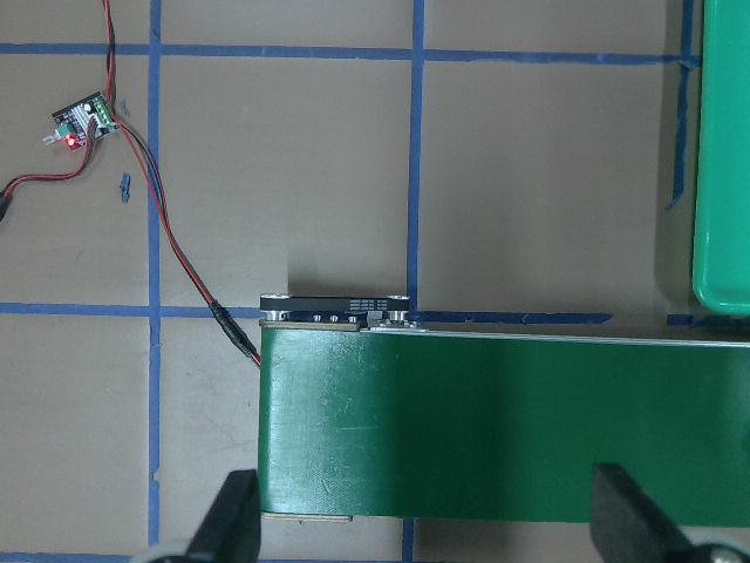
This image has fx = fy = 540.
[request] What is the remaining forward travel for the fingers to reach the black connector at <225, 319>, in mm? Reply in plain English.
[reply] Along where the gripper points, the separation between its tips and the black connector at <225, 319> is 341 mm.
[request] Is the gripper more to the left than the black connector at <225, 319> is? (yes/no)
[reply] No
